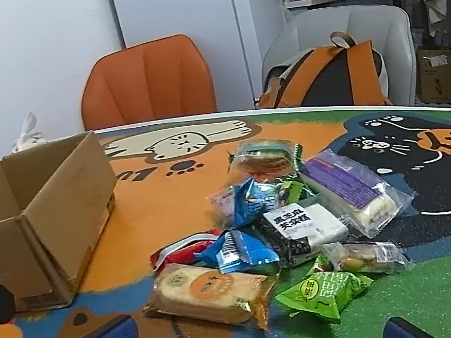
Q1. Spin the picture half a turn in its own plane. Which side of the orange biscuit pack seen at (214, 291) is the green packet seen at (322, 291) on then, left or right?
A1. left

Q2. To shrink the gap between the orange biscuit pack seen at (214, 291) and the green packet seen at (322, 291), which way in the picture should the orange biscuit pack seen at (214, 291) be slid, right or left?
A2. right

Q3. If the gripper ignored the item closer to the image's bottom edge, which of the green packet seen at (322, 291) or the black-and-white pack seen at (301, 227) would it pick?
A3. the black-and-white pack

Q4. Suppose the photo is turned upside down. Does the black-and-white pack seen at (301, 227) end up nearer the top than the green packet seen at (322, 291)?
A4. no

